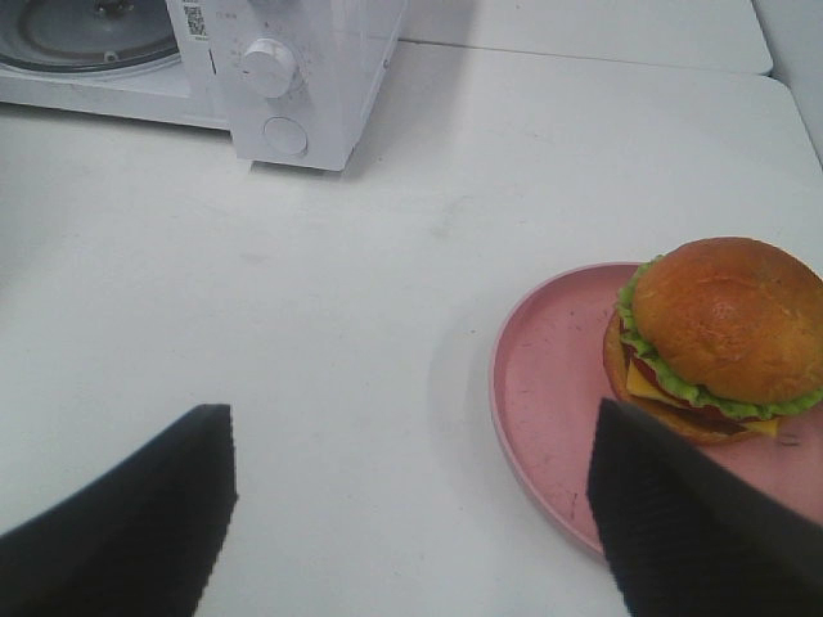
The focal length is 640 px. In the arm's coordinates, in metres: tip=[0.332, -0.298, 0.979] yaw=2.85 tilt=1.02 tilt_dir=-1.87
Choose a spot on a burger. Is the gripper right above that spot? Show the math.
Burger: pixel (720, 333)
Going straight down, the gripper lands: below the picture
Offset right in the picture: about 0.162 m
Offset up in the picture: about 0.129 m
Picture right, in the arm's axes = (cos(yaw), sin(yaw)) = (cos(2.85), sin(2.85)) = (-0.958, 0.287)
Picture up, in the arm's axes = (-sin(yaw), cos(yaw)) = (-0.287, -0.958)
Move = offset right * picture right + offset up * picture up = 0.162 * (-0.958, 0.287) + 0.129 * (-0.287, -0.958) = (-0.192, -0.077) m
Target = tip + move = (0.332, -0.298) + (-0.192, -0.077) = (0.140, -0.375) m
Distance to move = sqrt((-0.192)^2 + (-0.077)^2) = 0.207 m
Lined up (within 0.02 m)? 0.207 >= 0.02, so no
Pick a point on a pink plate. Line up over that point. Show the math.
Pink plate: pixel (554, 384)
Going straight down, the gripper lands: below the picture
Offset right in the picture: about 0.099 m
Offset up in the picture: about 0.149 m
Picture right, in the arm's axes = (cos(yaw), sin(yaw)) = (cos(2.85), sin(2.85)) = (-0.958, 0.287)
Picture up, in the arm's axes = (-sin(yaw), cos(yaw)) = (-0.287, -0.958)
Move = offset right * picture right + offset up * picture up = 0.099 * (-0.958, 0.287) + 0.149 * (-0.287, -0.958) = (-0.138, -0.114) m
Target = tip + move = (0.332, -0.298) + (-0.138, -0.114) = (0.194, -0.412) m
Distance to move = sqrt((-0.138)^2 + (-0.114)^2) = 0.179 m
Lined up before moving (within 0.02 m)? 0.179 >= 0.02, so no
